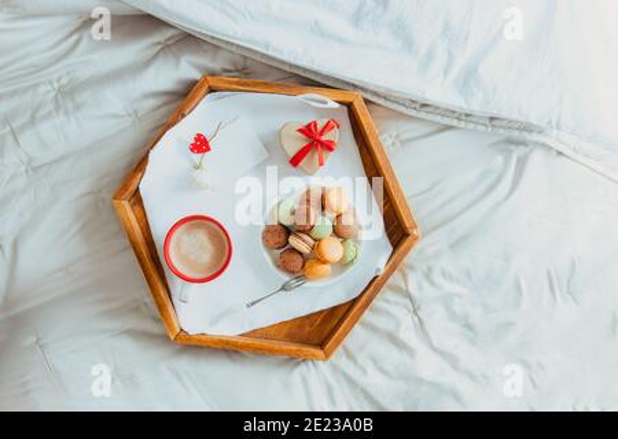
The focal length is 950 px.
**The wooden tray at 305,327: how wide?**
About 39 centimeters across.

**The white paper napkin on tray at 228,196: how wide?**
About 32 centimeters across.

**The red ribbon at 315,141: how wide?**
About 6 centimeters across.

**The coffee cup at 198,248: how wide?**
About 9 centimeters across.

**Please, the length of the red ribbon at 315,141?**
8 centimeters or so.

